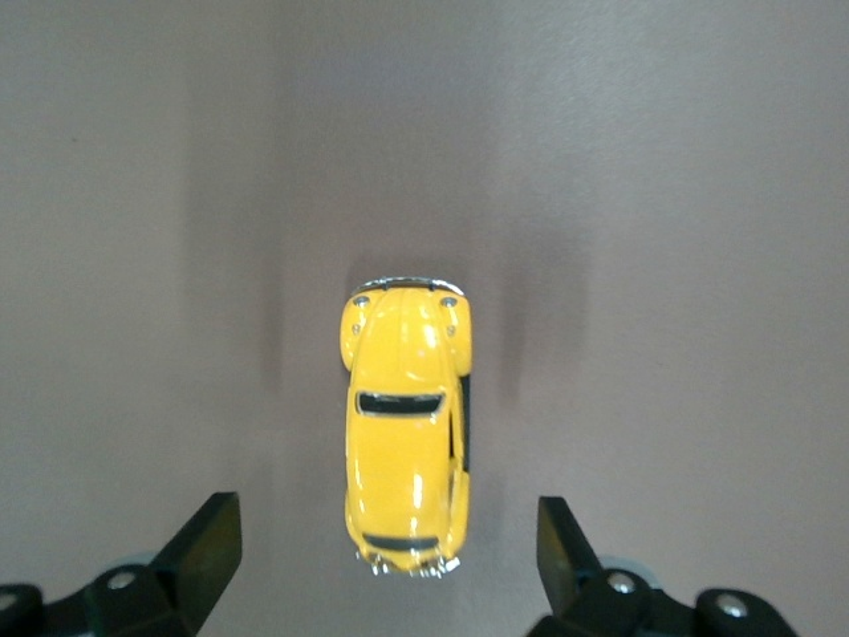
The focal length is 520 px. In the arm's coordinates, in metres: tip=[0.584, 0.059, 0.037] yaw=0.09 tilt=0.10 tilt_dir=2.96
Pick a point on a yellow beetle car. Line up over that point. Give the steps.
Yellow beetle car: pixel (405, 332)
Where the gripper would land: (394, 505)
Gap right in the image ≈ 0.004 m
Gap up in the image ≈ 0.056 m
Image right, in the arm's axes = (cos(yaw), sin(yaw)) = (cos(0.09), sin(0.09)) = (0.996, 0.090)
Image up, in the arm's axes = (-sin(yaw), cos(yaw)) = (-0.090, 0.996)
Move = gap right · image right + gap up · image up = 0.004 · (0.996, 0.090) + 0.056 · (-0.090, 0.996) = (-0.001, 0.056) m
Target = tip + move = (0.584, 0.059) + (-0.001, 0.056) = (0.583, 0.115) m
Length of the move = √((-0.001)² + 0.056²) = 0.056 m
Lined up already (within 0.02 m)? 0.056 ≥ 0.02, so no
